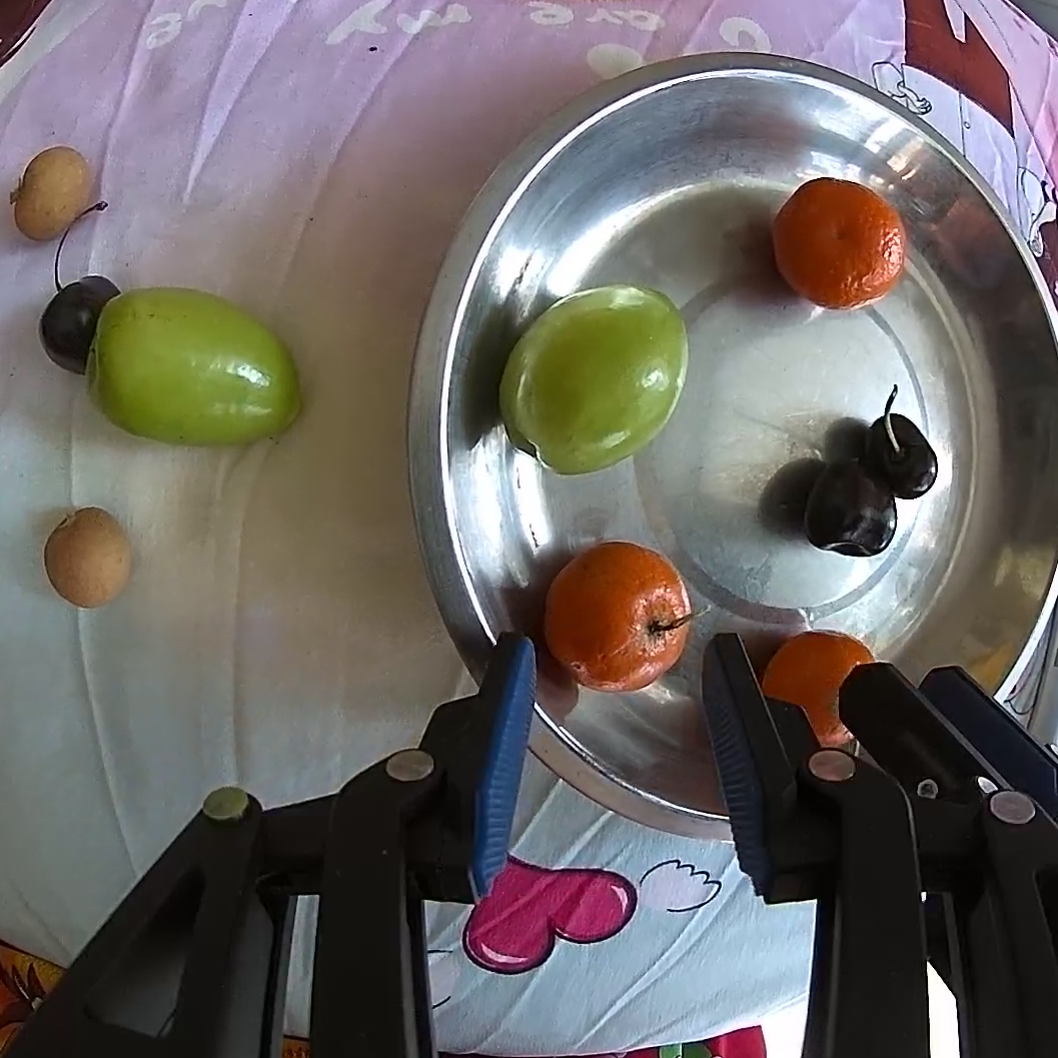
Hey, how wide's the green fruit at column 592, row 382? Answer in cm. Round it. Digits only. 4
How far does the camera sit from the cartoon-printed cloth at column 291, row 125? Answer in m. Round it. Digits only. 0.13
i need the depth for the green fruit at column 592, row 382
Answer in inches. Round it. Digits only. 5
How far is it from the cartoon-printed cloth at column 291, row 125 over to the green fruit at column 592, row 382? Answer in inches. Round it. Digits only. 5
